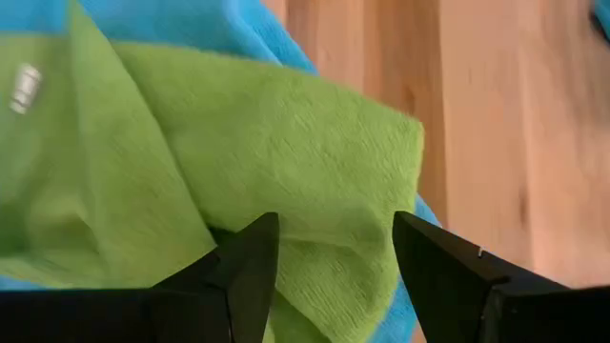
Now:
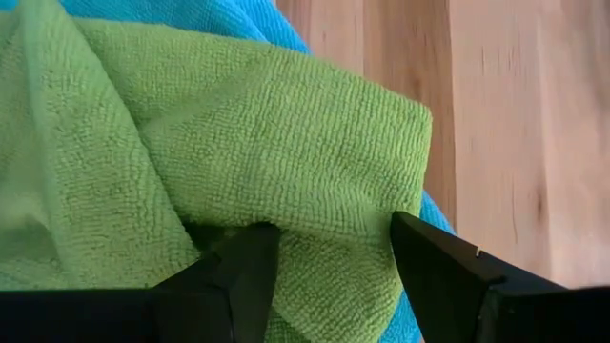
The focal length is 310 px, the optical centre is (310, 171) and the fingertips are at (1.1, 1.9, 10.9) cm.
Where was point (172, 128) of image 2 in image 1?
[196, 141]
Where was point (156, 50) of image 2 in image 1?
[182, 71]
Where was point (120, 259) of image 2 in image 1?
[154, 253]
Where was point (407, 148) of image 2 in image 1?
[402, 157]
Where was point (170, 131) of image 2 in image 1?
[195, 143]
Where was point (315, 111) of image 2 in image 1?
[320, 127]
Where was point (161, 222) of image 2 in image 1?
[188, 222]
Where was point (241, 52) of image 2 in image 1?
[255, 74]
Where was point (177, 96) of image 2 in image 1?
[201, 113]
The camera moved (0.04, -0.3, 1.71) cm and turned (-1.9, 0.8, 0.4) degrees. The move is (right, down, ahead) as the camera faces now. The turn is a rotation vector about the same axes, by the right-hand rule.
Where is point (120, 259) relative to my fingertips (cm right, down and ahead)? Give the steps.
Same point in image 1: (154, 253)
Lens distortion: small
Corrected for the turn = (154, 253) rotated by (1.9, -0.8, -0.4) degrees = (150, 244)
Disparity in x = 150 − 120 = 30 px
Pixels from centre = 150 − 310 = -160 px
Depth = (focal length × move right − pixels from centre × move ahead) / disparity = (310 × 0.04 − (-160) × 1.71) / 30 = (12.4 − (-273.6)) / 30 = 286 / 30 = 9.5 cm
Right of the camera = (x − centre x) × depth / focal length = (120 − 310) × 9.5 / 310 = -5.8 cm
Down from the camera = (y − centre y) × depth / focal length = (259 − 171) × 9.5 / 310 = 2.7 cm
Offset = (right, down, depth) − fingertips = (-5.8, 2.7, 9.5) − (1.1, 1.9, 10.9) = (-6.9, 0.8, -1.4) cm
Would closing now pinch that exact spot? no
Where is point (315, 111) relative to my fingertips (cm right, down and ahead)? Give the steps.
Same point in image 1: (320, 127)
Lens distortion: small
Corrected for the turn = (320, 127) rotated by (1.9, -0.8, -0.4) degrees = (315, 116)
Disparity in y = 116 − 111 = 5 px, too small to triangulate
Estimated depth ≈ 10.6 cm
Right of the camera = (x − centre x) × depth / focal length = (315 − 310) × 10.6 / 310 = 0.2 cm
Down from the camera = (y − centre y) × depth / focal length = (111 − 171) × 10.6 / 310 = -2.1 cm
Offset = (right, down, depth) − fingertips = (0.2, -2.1, 10.6) − (1.1, 1.9, 10.9) = (-0.9, -4.0, -0.3) cm
Would closing now pinch that exact spot? no
